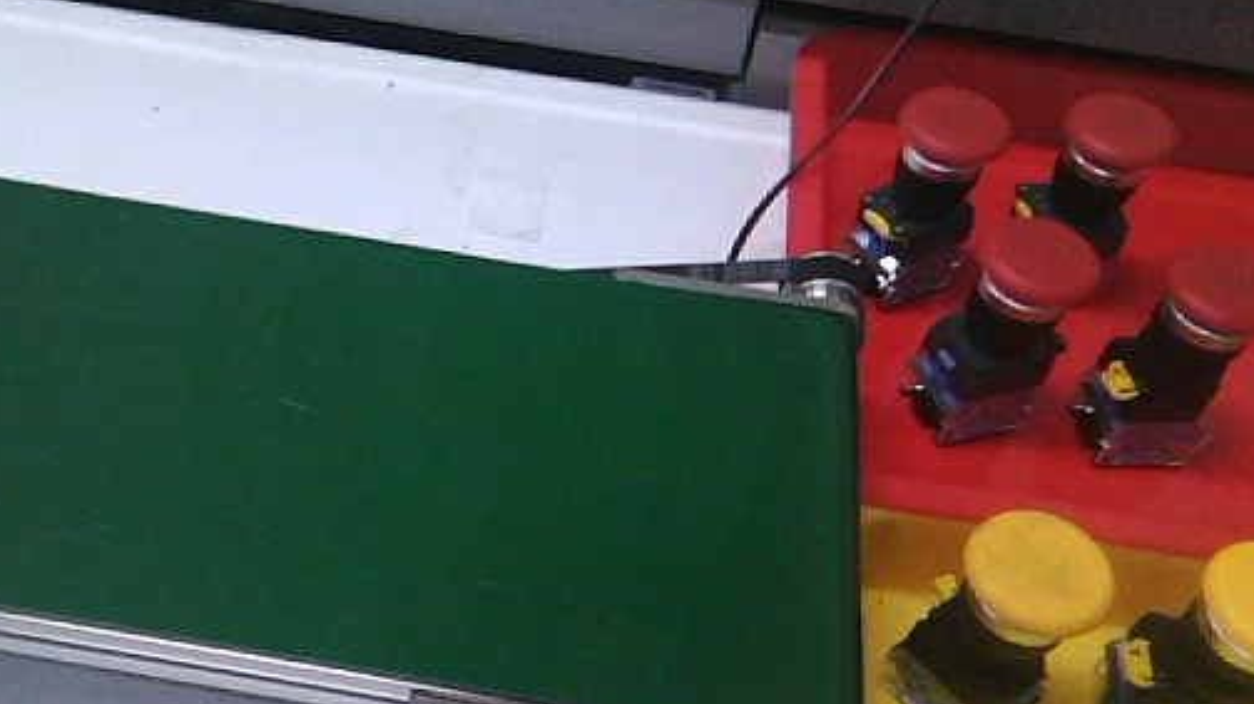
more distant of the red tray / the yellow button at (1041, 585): the red tray
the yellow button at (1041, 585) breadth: 3.7 centimetres
